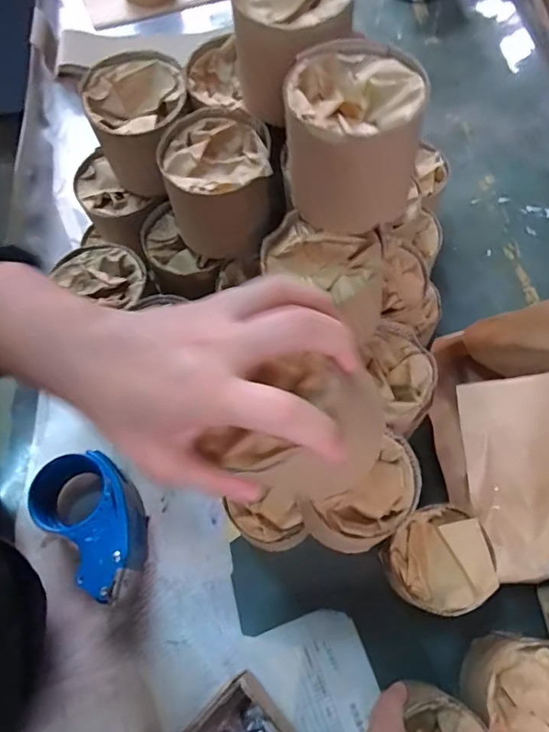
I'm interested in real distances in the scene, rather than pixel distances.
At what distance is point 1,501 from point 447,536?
459mm

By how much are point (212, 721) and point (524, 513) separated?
352 mm

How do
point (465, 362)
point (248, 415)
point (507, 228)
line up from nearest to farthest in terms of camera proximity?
point (248, 415)
point (465, 362)
point (507, 228)

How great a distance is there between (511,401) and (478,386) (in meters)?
0.032

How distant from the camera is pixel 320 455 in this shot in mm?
224

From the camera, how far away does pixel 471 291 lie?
0.631 meters

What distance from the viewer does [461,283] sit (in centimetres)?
63.7

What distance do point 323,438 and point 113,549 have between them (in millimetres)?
325

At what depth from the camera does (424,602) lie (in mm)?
401

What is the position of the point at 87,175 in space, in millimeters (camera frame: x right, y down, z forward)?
(-190, -188, 521)

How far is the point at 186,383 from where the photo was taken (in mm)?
224

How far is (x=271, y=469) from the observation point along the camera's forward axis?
246 mm

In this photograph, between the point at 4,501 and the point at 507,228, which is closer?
the point at 4,501

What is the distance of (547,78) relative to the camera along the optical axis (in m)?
0.779

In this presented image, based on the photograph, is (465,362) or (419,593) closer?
(419,593)

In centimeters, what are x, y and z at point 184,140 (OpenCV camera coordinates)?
(-7.5, -18.6, 43.3)

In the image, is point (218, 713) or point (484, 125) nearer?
point (218, 713)

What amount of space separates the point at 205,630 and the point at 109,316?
14.08 inches

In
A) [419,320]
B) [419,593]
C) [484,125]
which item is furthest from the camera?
[484,125]

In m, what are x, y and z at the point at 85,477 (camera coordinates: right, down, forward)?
(-0.207, 0.128, 0.531)

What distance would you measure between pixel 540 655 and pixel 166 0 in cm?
107.7

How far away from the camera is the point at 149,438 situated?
0.242 metres

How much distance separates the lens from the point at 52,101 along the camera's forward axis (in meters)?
0.798
